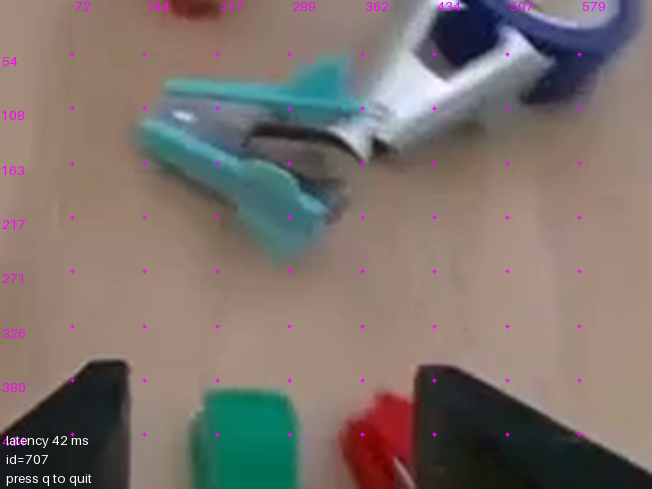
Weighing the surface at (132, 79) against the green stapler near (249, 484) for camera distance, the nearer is the green stapler near (249, 484).
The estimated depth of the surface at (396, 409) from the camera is 234 millimeters.
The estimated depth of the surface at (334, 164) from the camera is 284 millimeters.
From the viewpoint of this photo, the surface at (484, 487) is 90 millimeters away.
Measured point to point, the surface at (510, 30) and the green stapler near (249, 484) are 160 millimeters apart.
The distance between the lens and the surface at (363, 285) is 268 millimeters.
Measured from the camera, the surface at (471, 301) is 278 millimeters away.
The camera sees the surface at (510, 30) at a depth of 306 millimeters.
